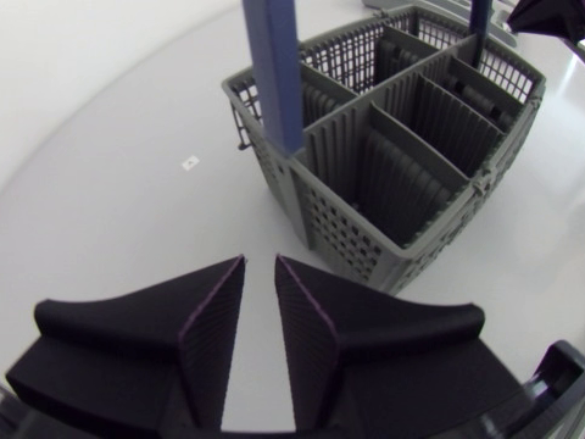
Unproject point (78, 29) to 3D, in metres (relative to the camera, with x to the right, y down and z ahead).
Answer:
(-0.406, -0.366, 0.317)

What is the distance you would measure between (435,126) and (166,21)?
596mm

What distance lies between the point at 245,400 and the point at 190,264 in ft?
0.415

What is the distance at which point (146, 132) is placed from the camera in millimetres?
330

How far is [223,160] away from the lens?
0.927 ft

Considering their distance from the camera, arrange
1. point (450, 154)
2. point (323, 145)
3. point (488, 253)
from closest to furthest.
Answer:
point (323, 145) → point (450, 154) → point (488, 253)

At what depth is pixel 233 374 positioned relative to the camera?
18.4cm

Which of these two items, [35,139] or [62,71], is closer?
[62,71]

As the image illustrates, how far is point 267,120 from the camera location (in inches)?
4.32

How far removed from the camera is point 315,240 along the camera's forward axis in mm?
192

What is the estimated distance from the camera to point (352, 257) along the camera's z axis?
138mm

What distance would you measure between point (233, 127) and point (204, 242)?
144mm

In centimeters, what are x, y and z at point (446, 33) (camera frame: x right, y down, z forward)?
(15.8, -17.4, 19.3)

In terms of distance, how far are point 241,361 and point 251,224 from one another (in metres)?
0.117

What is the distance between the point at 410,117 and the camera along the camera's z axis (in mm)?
175

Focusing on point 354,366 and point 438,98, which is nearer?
point 354,366

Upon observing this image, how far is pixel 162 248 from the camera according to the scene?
24.2 centimetres

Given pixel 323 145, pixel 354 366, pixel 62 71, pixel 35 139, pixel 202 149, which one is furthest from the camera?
pixel 35 139

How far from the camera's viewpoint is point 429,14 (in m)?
0.189

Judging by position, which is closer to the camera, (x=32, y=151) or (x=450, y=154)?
(x=450, y=154)

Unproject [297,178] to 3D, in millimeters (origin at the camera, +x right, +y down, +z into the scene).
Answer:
(3, -19, 131)

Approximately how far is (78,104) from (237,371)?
23.34 inches

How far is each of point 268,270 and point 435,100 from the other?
0.177m
